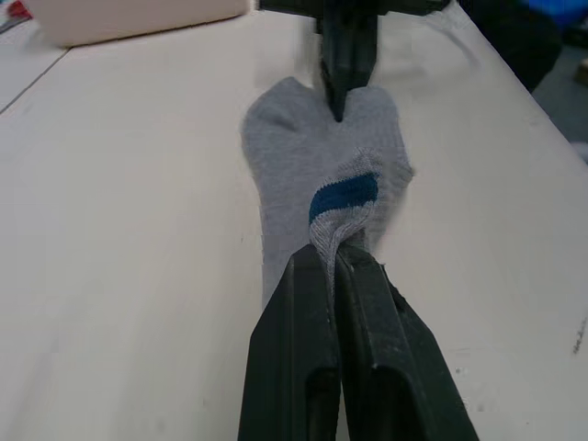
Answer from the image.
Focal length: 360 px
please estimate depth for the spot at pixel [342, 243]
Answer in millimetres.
86 millimeters.
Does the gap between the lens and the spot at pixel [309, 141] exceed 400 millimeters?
No.
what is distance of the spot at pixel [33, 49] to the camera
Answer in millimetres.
413 millimeters.
